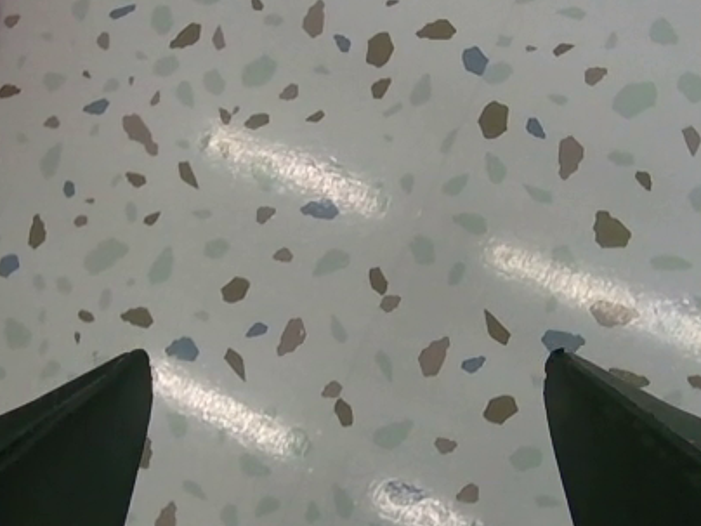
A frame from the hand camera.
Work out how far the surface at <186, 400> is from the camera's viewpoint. 352 mm
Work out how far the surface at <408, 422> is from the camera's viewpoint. 325 mm
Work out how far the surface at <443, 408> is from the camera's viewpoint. 322 mm
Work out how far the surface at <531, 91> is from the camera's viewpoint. 336 mm
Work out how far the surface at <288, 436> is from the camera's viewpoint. 337 mm
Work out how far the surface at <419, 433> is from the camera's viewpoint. 323 mm
